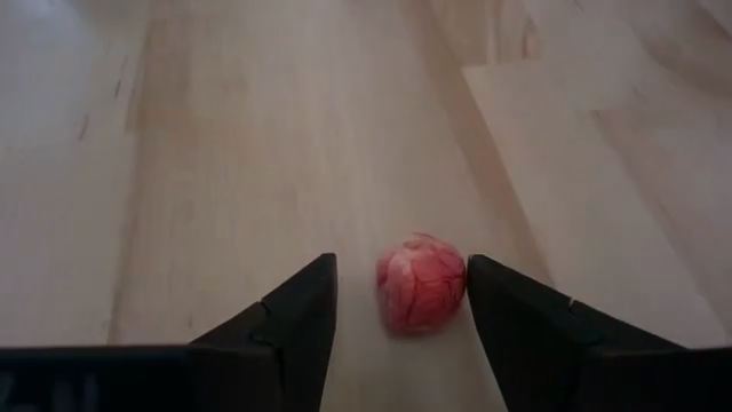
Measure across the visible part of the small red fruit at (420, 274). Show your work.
Physical size ~ 2.9 cm
Endpoints: (416, 233), (426, 334)
Size in pixels = sqrt((426 - 416)**2 + (334 - 233)**2) = 101 px
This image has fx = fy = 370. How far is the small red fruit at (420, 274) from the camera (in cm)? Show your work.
Distance = focal length * physical size / size in pixels = 370 * 2.9 / 101 = 10.6 cm
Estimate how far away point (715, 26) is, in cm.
19.2
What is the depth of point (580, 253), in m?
0.127
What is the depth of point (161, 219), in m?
0.131
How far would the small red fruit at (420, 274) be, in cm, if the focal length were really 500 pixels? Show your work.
Distance = focal length * physical size / size in pixels = 500 * 2.9 / 101 = 14.4 cm
